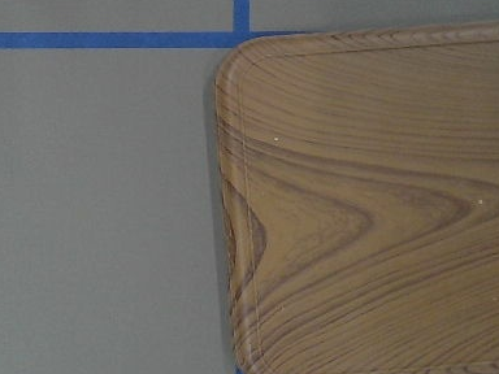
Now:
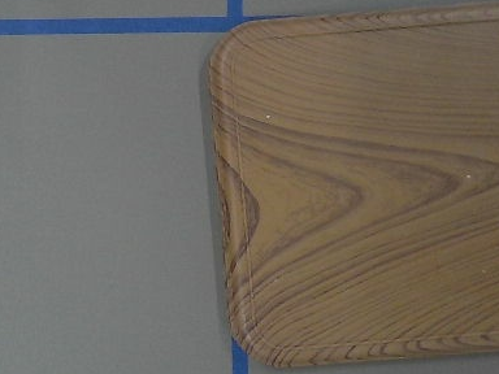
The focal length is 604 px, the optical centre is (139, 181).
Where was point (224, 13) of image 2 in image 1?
[230, 28]
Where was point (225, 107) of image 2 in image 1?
[231, 128]
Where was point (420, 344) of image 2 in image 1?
[429, 373]
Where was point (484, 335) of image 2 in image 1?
[493, 364]
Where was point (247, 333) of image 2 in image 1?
[253, 363]
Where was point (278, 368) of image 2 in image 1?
out of view
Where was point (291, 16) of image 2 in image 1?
[300, 32]
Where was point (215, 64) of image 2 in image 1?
[221, 83]
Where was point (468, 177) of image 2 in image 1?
[480, 202]
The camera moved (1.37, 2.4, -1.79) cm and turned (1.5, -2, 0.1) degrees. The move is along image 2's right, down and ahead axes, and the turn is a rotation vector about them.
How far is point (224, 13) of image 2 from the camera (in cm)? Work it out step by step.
Match in image 1: (230, 28)
Lens distortion: small
Without the rotation = (230, 28) rotated by (-1.5, 2, -0.1) degrees = (251, 44)
Shift in y = 44 - 13 = 31 px
Pixels from centre = 44 - 181 = -137 px
Depth = (focal length * move down - pixels from centre * move ahead) / shift = (604 * 2.4 - (-137) * (-1.79)) / 31 = (1449.6 - 245.23) / 31 = 1204.37 / 31 = 38.9 cm
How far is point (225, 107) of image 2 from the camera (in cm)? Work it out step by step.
Match in image 1: (231, 128)
Lens distortion: small
Without the rotation = (231, 128) rotated by (-1.5, 2, -0.1) degrees = (252, 143)
Shift in y = 143 - 107 = 36 px
Pixels from centre = 143 - 181 = -38 px
Depth = (focal length * move down - pixels from centre * move ahead) / shift = (604 * 2.4 - (-38) * (-1.79)) / 36 = (1449.6 - 68.02) / 36 = 1381.58 / 36 = 38.4 cm
